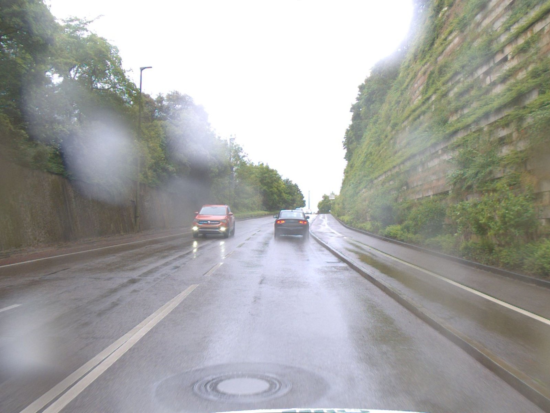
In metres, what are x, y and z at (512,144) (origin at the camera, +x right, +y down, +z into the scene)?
(6.56, -1.64, 15.05)

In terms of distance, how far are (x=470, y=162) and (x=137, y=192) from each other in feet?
57.2

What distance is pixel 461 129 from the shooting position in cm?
1969

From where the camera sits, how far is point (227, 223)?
2788 centimetres

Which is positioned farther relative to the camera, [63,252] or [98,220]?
[98,220]

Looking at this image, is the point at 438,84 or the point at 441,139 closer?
the point at 441,139

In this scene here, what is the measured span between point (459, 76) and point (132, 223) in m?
16.4

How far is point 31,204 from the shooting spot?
723 inches

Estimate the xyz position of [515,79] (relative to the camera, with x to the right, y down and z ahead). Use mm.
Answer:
(6963, -3511, 15822)

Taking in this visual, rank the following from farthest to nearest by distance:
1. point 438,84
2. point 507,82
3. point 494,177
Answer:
point 438,84 → point 507,82 → point 494,177

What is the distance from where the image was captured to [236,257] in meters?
17.6

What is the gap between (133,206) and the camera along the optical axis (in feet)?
92.2

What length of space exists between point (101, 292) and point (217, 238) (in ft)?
55.3

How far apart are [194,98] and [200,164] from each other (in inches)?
164

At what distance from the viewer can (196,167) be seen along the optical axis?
125 ft

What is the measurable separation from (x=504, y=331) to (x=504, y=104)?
10994 mm

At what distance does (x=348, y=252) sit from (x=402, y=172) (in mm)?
10445

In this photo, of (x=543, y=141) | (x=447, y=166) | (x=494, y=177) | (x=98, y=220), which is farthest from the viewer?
(x=98, y=220)

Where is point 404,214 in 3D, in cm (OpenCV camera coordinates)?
(605, 35, 2583)

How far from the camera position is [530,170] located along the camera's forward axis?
13601 mm

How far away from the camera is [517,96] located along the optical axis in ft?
48.9

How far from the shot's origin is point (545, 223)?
11.9m

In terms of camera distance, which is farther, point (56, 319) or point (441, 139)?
point (441, 139)
